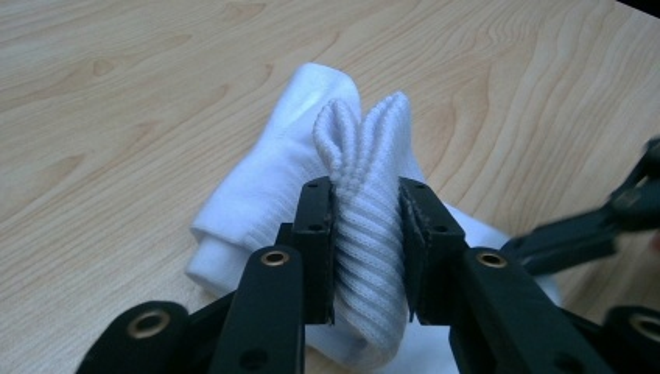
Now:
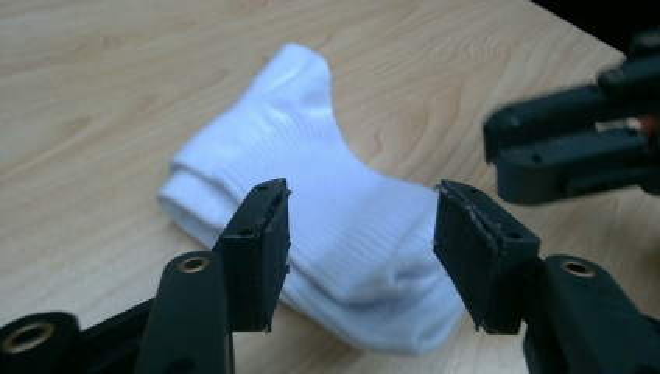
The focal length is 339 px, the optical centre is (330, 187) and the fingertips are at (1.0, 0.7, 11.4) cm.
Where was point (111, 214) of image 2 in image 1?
[112, 267]
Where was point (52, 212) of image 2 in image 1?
[46, 271]
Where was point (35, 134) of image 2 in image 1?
[23, 181]
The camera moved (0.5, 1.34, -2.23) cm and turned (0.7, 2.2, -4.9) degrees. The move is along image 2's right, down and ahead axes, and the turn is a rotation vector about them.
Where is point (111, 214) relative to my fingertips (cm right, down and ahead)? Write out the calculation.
Match in image 1: (112, 267)
Lens distortion: small
Corrected for the turn = (112, 267) rotated by (-0.7, -2.2, 4.9) degrees = (86, 254)
Parallax in y = 254 - 214 = 40 px
Pixels from centre = 254 - 187 = 67 px
Depth = (focal length * move down - pixels from centre * move ahead) / parallax = (339 * 1.34 - 67 * (-2.23)) / 40 = (454.26 - (-149.41)) / 40 = 603.67 / 40 = 15.1 cm
Right of the camera = (x - centre x) * depth / focal length = (111 - 330) * 15.1 / 339 = -9.8 cm
Down from the camera = (y - centre y) * depth / focal length = (214 - 187) * 15.1 / 339 = 1.2 cm
Offset = (right, down, depth) - fingertips = (-9.8, 1.2, 15.1) - (1.0, 0.7, 11.4) = (-10.8, 0.5, 3.7) cm
Between the fingers? no
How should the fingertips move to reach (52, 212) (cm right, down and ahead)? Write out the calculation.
Match in image 1: (46, 271)
Lens distortion: small
Corrected for the turn = (46, 271) rotated by (-0.7, -2.2, 4.9) degrees = (16, 252)
Parallax in y = 252 - 212 = 40 px
Pixels from centre = 252 - 187 = 65 px
Depth = (focal length * move down - pixels from centre * move ahead) / parallax = (339 * 1.34 - 65 * (-2.23)) / 40 = (454.26 - (-144.95)) / 40 = 599.21 / 40 = 15.0 cm
Right of the camera ≈ -12.5 cm
Down from the camera ≈ 1.1 cm
Offset = (right, down, depth) - fingertips = (-12.5, 1.1, 15.0) - (1.0, 0.7, 11.4) = (-13.5, 0.4, 3.6) cm
Between the fingers? no
